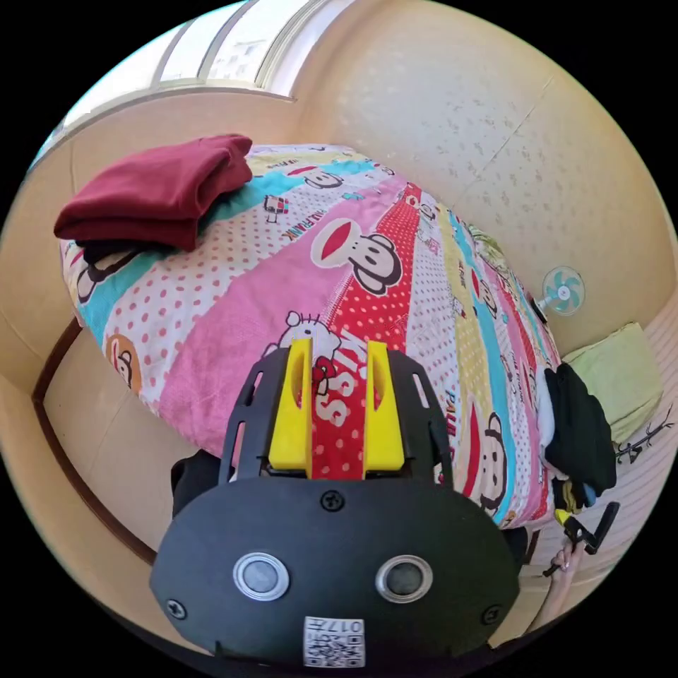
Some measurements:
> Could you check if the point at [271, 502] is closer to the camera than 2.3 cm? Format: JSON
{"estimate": false}
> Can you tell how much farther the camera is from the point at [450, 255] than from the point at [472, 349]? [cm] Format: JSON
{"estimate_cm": 23.7}
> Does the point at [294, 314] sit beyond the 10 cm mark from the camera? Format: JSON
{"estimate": true}
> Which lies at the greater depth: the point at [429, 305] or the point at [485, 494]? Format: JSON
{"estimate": "point at [429, 305]"}
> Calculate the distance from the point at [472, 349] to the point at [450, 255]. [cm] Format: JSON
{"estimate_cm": 42.5}
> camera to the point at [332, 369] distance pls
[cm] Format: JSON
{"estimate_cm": 21.1}
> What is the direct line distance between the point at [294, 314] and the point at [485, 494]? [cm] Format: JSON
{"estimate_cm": 40.8}
